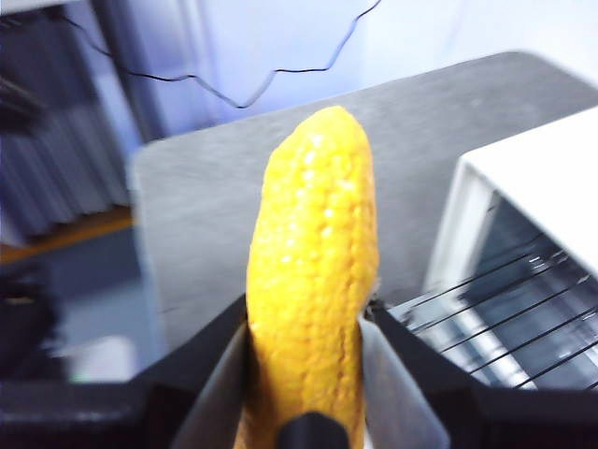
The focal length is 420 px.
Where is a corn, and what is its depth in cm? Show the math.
Location: (312, 268)
Edge pixels: (304, 412), (321, 109)
Span in the image = √((321 - 304)² + (412 - 109)²) = 303 px
Real span ≈ 7.8 cm
Distance from the camera = focal length × real span / span in the image = 420 × 7.8 / 303 = 10.8 cm
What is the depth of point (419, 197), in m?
0.57
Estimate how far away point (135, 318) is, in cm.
152.2
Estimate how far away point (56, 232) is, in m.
1.78
